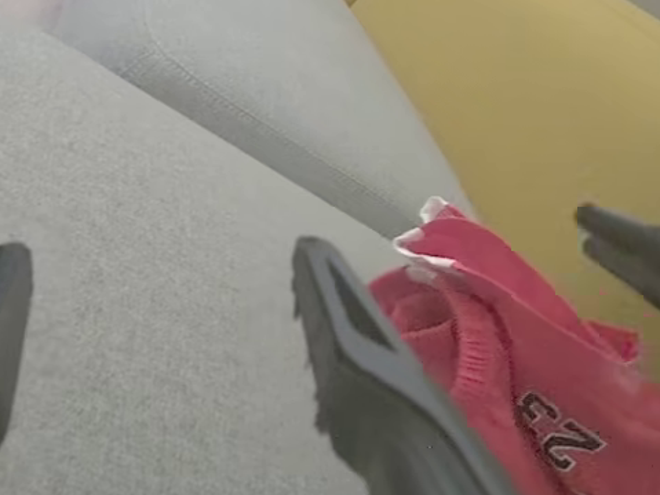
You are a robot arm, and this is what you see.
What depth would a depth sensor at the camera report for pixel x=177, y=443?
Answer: 0.230 m
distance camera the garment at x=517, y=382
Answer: 0.320 m
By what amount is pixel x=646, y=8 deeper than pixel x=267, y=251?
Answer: 1.098 m
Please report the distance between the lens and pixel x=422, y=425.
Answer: 0.076 m
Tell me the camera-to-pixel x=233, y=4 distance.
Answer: 0.795 m
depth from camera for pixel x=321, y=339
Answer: 0.091 m
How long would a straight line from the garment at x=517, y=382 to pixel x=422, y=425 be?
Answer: 0.255 m
